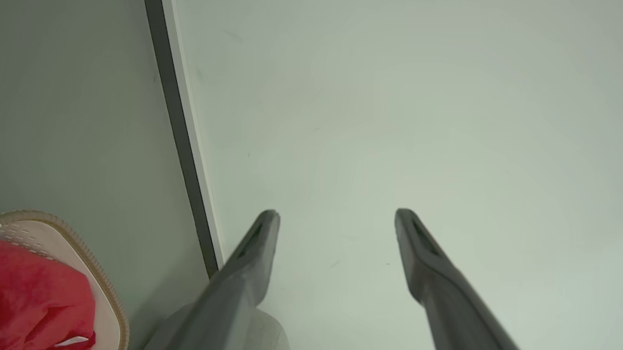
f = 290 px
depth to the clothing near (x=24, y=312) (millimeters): 314
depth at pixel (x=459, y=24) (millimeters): 587
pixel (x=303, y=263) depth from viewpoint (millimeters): 892
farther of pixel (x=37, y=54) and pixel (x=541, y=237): pixel (x=541, y=237)
